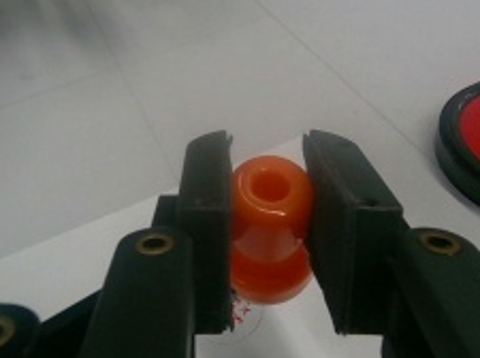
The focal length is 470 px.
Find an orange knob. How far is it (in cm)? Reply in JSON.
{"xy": [269, 182], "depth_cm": 8.7}
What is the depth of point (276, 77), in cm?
22.8
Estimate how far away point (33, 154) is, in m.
0.209
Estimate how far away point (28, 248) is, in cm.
17.3
